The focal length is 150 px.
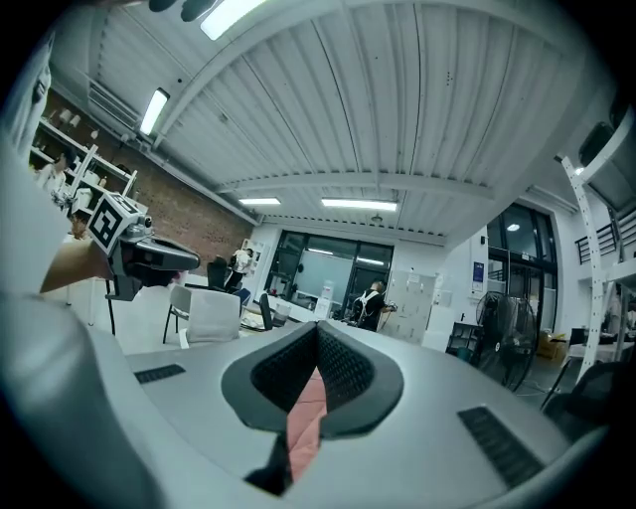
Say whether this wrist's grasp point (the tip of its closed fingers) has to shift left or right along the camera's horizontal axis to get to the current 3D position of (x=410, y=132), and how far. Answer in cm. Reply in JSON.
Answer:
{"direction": "right", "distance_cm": 103.4}

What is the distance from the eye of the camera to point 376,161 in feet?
5.614

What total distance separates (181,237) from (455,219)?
611.5cm

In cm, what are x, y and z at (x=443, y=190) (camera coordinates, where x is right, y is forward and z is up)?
(162.3, 151.1, 80.5)

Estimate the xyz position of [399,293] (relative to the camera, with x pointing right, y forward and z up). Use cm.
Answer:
(164.0, 270.9, -81.2)

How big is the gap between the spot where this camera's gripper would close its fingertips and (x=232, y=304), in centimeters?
143.7

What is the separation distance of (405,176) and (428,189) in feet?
1.171

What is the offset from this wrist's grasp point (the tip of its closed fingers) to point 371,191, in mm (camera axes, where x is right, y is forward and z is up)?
(955, 2349, 1140)

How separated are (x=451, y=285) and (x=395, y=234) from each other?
172.2 cm

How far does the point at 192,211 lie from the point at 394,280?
5170 mm

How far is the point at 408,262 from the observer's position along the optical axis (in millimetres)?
3042

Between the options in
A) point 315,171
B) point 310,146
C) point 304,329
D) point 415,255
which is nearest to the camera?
point 304,329

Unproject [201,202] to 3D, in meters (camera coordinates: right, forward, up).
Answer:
(-3.202, 3.423, 1.398)

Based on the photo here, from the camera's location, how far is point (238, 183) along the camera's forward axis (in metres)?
3.189

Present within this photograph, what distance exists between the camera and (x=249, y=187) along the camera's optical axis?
300.0 cm

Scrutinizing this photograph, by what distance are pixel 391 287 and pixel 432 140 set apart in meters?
2.556

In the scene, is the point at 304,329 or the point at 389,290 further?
the point at 389,290

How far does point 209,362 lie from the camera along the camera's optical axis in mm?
49

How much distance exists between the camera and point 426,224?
274.2 cm

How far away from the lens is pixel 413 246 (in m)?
3.123

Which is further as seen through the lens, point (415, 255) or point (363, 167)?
point (415, 255)

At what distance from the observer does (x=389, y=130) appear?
132.1cm

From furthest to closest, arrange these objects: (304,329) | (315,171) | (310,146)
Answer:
(315,171)
(310,146)
(304,329)

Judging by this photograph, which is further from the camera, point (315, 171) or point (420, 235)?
point (420, 235)

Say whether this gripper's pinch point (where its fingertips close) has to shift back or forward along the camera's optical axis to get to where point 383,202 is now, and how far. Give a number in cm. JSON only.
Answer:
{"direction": "forward", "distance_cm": 188.8}

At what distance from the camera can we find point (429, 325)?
2263mm

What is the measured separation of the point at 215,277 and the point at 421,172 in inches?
138.92
